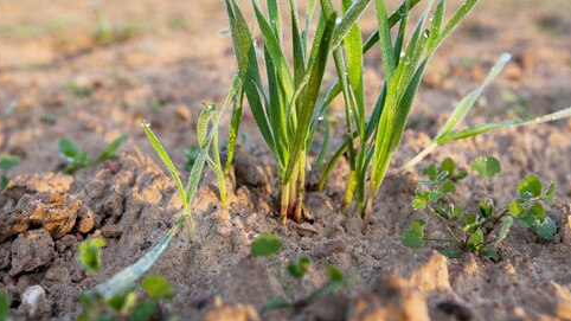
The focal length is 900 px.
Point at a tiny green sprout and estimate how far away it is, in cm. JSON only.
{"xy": [486, 213], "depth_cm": 33.2}
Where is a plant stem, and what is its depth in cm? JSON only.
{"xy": [300, 188], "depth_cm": 33.8}
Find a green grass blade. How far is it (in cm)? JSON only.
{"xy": [511, 123], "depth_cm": 31.5}
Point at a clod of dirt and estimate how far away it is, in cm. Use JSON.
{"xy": [43, 217], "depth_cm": 33.2}
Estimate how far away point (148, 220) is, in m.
0.336
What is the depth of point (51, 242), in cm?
32.8
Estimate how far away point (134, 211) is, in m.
0.345
